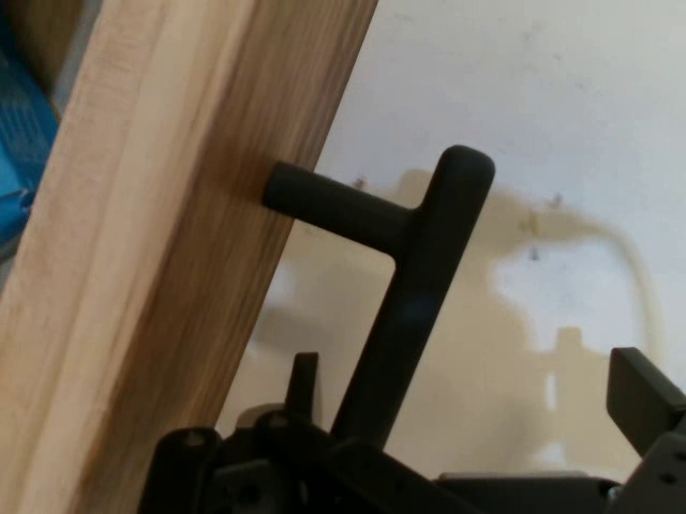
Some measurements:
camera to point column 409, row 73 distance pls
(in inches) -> Somewhere near 9.4in.
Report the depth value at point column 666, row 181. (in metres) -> 0.227m from the camera.
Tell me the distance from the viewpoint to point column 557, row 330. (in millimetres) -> 233mm or so.
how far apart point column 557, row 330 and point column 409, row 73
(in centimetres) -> Roughly 10.8cm.
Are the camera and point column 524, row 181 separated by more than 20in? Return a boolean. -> false
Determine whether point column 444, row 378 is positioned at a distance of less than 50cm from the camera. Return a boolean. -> true
